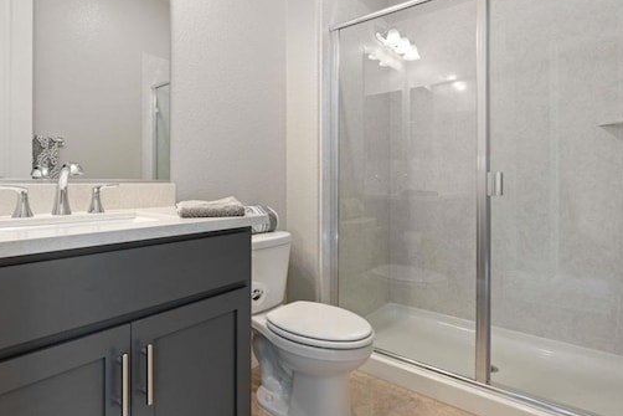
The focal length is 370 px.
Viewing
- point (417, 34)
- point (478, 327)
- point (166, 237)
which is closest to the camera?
point (166, 237)

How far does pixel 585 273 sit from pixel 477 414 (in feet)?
3.16

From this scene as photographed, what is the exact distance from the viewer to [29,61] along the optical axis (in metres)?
1.13

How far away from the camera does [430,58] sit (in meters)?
2.25

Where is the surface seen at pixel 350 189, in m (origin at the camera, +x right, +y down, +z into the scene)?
(0.23, -0.12, 2.21)

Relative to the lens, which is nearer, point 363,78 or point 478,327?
point 478,327

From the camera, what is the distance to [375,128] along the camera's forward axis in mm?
2321

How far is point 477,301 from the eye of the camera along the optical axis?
185 cm

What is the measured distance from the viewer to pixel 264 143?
6.55 ft

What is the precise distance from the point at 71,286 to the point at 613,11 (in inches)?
99.0

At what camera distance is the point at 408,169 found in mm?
2374

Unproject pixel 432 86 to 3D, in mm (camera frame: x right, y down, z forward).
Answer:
(748, -758, 2277)

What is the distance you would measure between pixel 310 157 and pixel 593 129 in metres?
1.46

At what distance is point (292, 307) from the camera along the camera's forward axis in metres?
1.63

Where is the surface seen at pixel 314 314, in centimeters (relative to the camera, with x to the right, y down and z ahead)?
(1, 43, 154)

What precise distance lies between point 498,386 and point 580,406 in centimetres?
29

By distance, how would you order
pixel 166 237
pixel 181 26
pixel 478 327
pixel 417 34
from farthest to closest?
pixel 417 34 → pixel 478 327 → pixel 181 26 → pixel 166 237

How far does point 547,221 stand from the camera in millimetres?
2082

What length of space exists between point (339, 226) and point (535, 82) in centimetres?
132

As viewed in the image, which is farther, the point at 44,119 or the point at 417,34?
the point at 417,34

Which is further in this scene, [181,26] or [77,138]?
[181,26]

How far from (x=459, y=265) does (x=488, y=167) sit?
0.82 meters

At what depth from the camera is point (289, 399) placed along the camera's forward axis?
1.56 m
